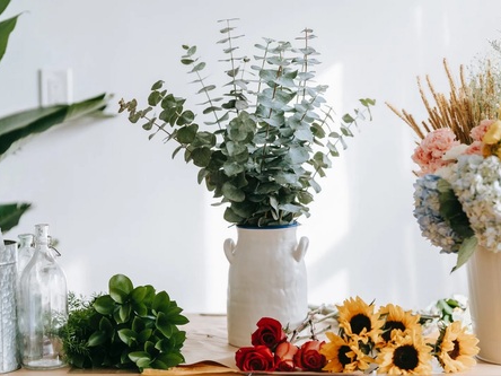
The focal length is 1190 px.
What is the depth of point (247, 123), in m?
2.218
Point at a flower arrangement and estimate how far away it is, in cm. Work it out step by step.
Position in the image: (255, 128)
Edge pixels: (154, 85), (330, 162)
Size in pixels = sqrt((330 - 154)^2 + (162 - 85)^2) = 192 px
Real size ≈ 36.8 cm
Distance from the camera = focal length * real size / size in pixels = 1190 * 36.8 / 192 = 228.1 cm
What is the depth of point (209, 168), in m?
2.283
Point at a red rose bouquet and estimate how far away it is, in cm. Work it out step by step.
Position in the image: (279, 350)
Edge pixels: (239, 348), (324, 356)
Size in pixels = sqrt((324 - 239)^2 + (356 - 348)^2) = 85 px
Real size ≈ 15.0 cm
Distance from the camera = focal length * real size / size in pixels = 1190 * 15.0 / 85 = 210.0 cm
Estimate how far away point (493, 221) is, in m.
1.981
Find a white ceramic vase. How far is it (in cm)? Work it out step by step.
Position in the image: (265, 279)
Edge pixels: (248, 344), (279, 226)
Size in pixels = sqrt((279 - 248)^2 + (344 - 226)^2) = 122 px
Real size ≈ 23.3 cm
Distance from the camera = focal length * real size / size in pixels = 1190 * 23.3 / 122 = 227.3 cm
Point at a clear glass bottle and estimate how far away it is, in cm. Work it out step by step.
Position in the image: (42, 307)
Edge pixels: (41, 368), (43, 224)
Size in pixels = sqrt((43 - 41)^2 + (368 - 224)^2) = 144 px
Real size ≈ 25.8 cm
Distance from the camera = focal length * real size / size in pixels = 1190 * 25.8 / 144 = 213.2 cm
